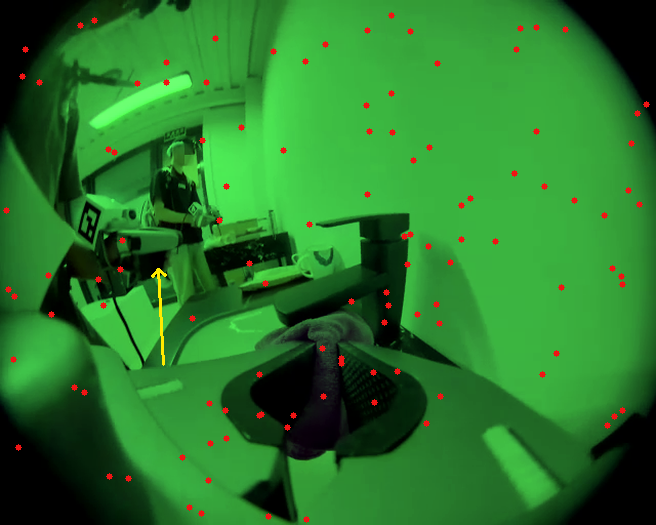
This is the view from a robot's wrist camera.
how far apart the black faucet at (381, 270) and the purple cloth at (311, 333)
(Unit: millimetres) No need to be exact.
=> 96 mm.
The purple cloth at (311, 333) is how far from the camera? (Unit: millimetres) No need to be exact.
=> 105 mm.
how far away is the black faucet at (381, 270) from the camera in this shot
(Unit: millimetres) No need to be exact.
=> 157 mm.
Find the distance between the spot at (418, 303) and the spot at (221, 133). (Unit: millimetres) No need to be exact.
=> 2620 mm.
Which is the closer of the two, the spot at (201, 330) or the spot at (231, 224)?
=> The spot at (201, 330).
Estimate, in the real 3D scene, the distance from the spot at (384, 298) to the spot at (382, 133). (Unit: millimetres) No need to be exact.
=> 230 mm.
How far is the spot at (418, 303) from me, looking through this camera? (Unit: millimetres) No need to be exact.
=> 200 mm.
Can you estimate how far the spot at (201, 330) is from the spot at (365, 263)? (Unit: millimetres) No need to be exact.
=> 368 mm.
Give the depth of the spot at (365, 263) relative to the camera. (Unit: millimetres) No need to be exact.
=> 172 mm.
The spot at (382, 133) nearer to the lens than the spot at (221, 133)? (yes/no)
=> Yes.
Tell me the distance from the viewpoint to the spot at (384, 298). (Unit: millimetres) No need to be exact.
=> 166 mm.
